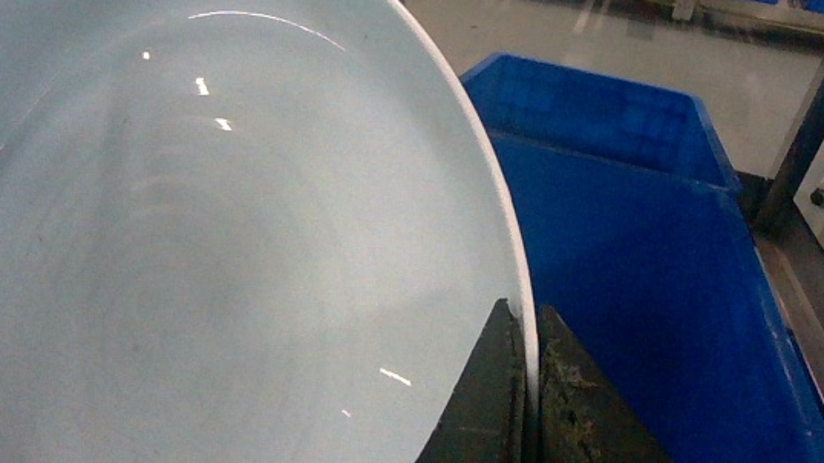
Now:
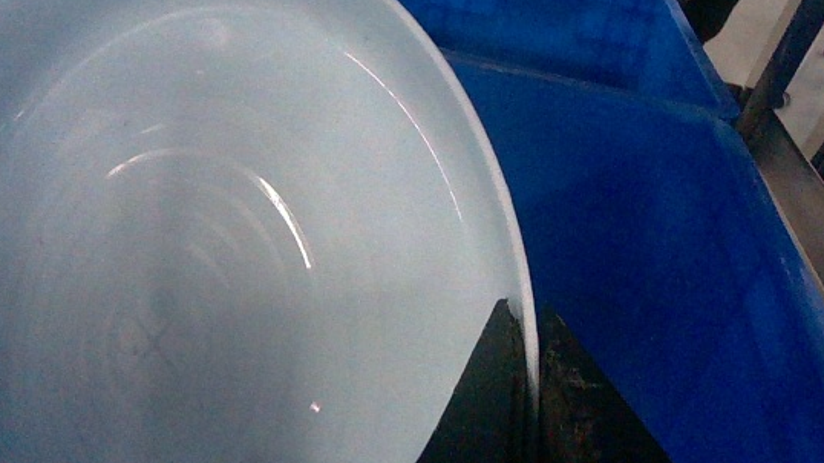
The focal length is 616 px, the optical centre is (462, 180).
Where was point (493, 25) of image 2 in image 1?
[549, 120]
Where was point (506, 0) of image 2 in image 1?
[560, 101]
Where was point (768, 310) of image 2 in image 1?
[742, 313]
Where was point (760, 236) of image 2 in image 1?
[740, 267]
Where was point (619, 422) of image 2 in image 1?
on the gripper
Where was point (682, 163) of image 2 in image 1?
[694, 225]
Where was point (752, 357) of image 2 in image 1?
[732, 346]
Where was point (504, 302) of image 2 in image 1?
on the gripper
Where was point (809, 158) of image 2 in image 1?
out of view
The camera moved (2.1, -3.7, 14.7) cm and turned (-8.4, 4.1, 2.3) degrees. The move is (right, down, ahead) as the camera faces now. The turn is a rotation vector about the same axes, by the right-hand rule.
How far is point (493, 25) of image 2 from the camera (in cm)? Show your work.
Match in image 1: (549, 120)
Lens distortion: small
With the camera's turn undone = (549, 120) rotated by (8.4, -4.1, -2.3) degrees = (502, 25)
Shift in x = 502 − 493 = 9 px, too small to triangulate
Depth ≈ 83.1 cm
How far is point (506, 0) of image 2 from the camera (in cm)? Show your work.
Match in image 1: (560, 101)
Lens distortion: small
With the camera's turn undone = (560, 101) rotated by (8.4, -4.1, -2.3) degrees = (512, 5)
Shift in x = 512 − 506 = 6 px, too small to triangulate
Depth ≈ 81.6 cm
